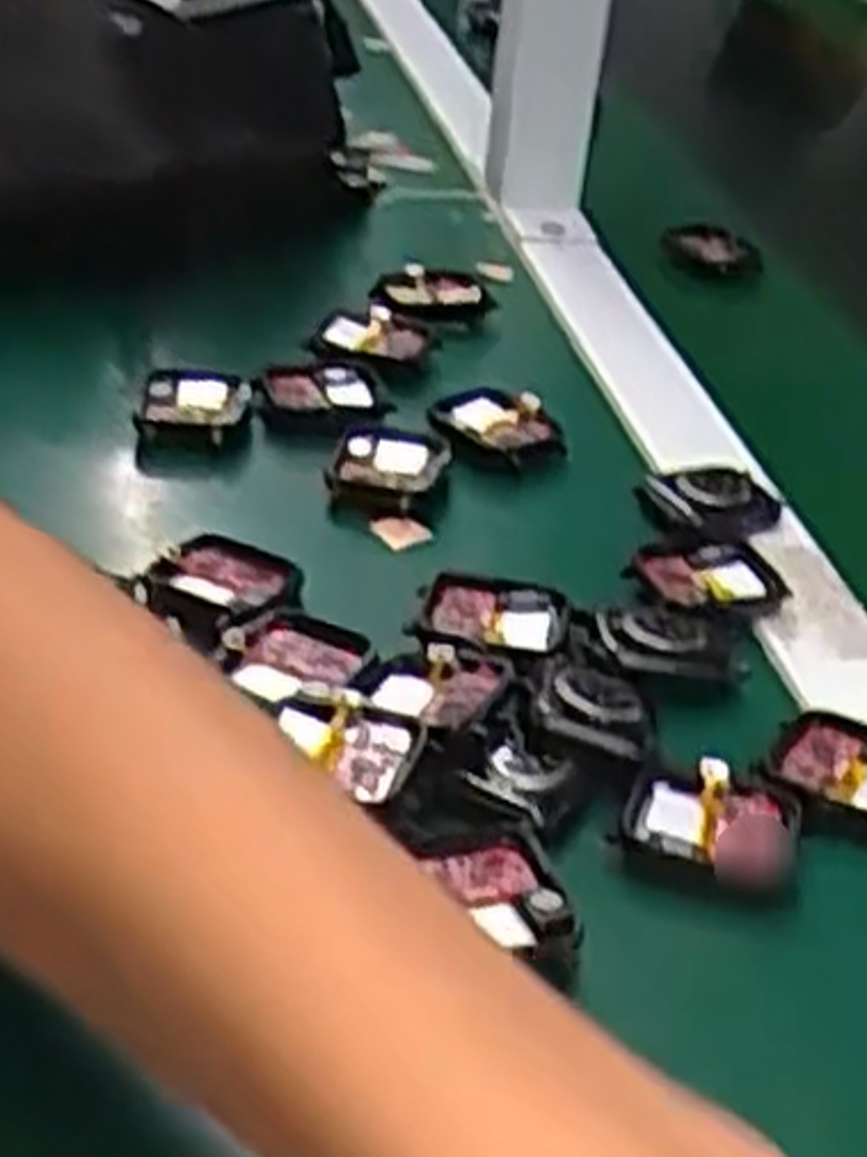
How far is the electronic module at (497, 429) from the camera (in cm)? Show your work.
Edge pixels: (431, 406), (565, 451)
Physical size ≈ 5.1 cm
Size in the image = √((565 − 431)² + (451 − 406)²) = 141 px
Focal length ≈ 1650 px
Depth = focal length × physical size ÷ size in the image = 1650 × 5.1 ÷ 141 = 59.7 cm
